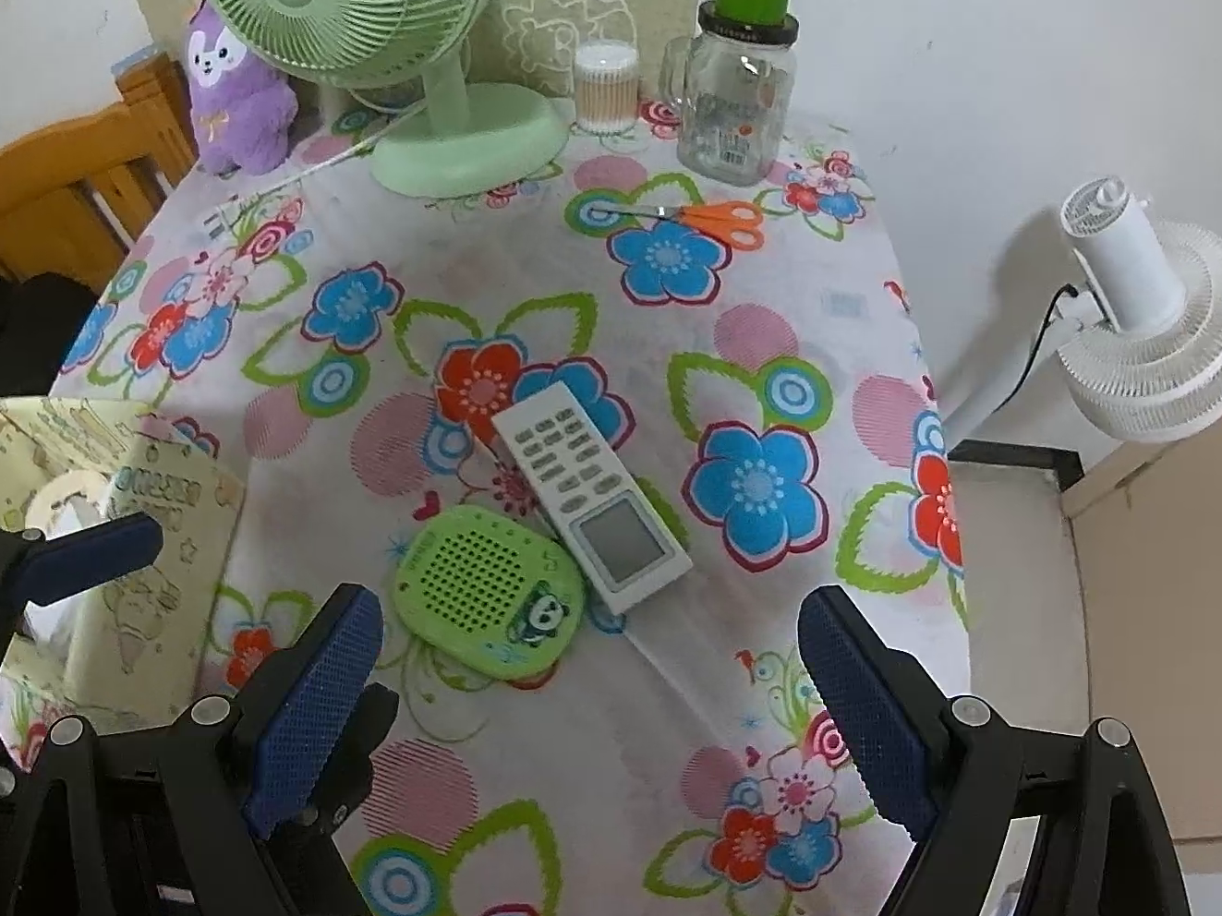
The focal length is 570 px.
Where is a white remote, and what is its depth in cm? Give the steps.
Location: (611, 528)
Edges: (551, 520), (625, 469)
Apparent size = √((625 - 551)² + (520 - 469)²) = 90 px
Physical size ≈ 4.4 cm
Distance from the camera = focal length · physical size / apparent size = 570 · 4.4 / 90 = 27.9 cm
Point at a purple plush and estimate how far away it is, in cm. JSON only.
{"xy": [241, 99], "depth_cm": 39.2}
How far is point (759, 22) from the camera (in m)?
0.296
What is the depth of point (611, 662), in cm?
25.1
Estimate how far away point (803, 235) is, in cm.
38.7
